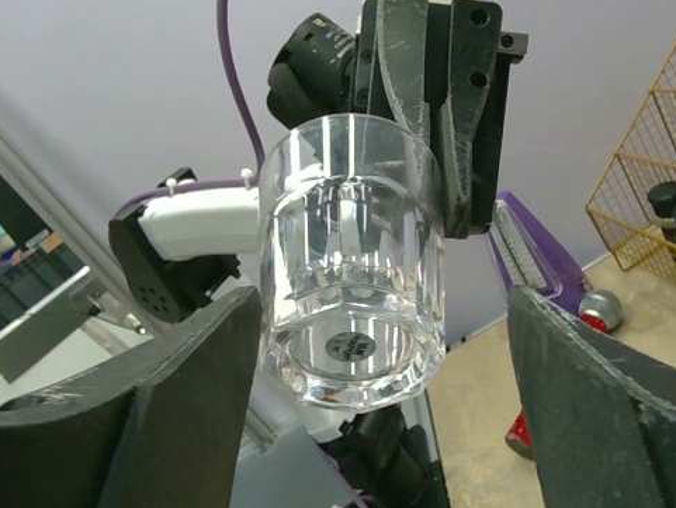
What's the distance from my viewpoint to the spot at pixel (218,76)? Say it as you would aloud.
Thirty inches
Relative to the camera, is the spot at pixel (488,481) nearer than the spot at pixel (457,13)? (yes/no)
No
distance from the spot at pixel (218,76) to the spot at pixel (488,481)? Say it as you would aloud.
Twenty-four inches
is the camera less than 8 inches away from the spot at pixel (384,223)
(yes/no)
Yes
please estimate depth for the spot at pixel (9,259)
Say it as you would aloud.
One hundred twenty-two inches
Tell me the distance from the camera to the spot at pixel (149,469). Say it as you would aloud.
Three inches
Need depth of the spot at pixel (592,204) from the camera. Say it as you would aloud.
Thirty-one inches
